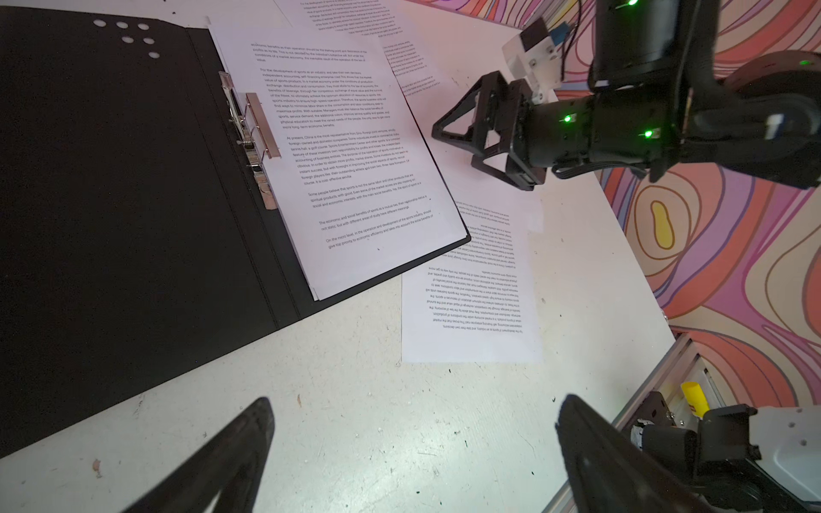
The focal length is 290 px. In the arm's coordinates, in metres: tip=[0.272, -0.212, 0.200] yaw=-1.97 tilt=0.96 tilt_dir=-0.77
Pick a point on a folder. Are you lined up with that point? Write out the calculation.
Folder: pixel (111, 178)
Going straight down, the gripper lands at: (309, 396)
Gap right in the image: about -0.171 m
Gap up in the image: about 0.150 m
Image right, in the arm's axes = (cos(yaw), sin(yaw)) = (cos(-1.97), sin(-1.97)) = (-0.389, -0.921)
Image up, in the arm's axes = (-sin(yaw), cos(yaw)) = (0.921, -0.389)
Move = gap right * image right + gap up * image up = -0.171 * (-0.389, -0.921) + 0.150 * (0.921, -0.389) = (0.205, 0.099) m
New position = tip + move = (0.272, -0.212) + (0.205, 0.099) = (0.477, -0.113) m
Distance to move = sqrt(0.205^2 + 0.099^2) = 0.228 m
Lined up (within 0.02 m)? 0.228 >= 0.02, so no
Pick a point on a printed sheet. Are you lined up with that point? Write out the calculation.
Printed sheet: pixel (351, 155)
Going straight down, the gripper lands at: (309, 396)
Gap right in the image: about 0.016 m
Gap up in the image: about 0.243 m
Image right, in the arm's axes = (cos(yaw), sin(yaw)) = (cos(-1.97), sin(-1.97)) = (-0.389, -0.921)
Image up, in the arm's axes = (-sin(yaw), cos(yaw)) = (0.921, -0.389)
Move = gap right * image right + gap up * image up = 0.016 * (-0.389, -0.921) + 0.243 * (0.921, -0.389) = (0.218, -0.109) m
New position = tip + move = (0.272, -0.212) + (0.218, -0.109) = (0.490, -0.321) m
Distance to move = sqrt(0.218^2 + (-0.109)^2) = 0.244 m
Lined up (within 0.02 m)? 0.244 >= 0.02, so no
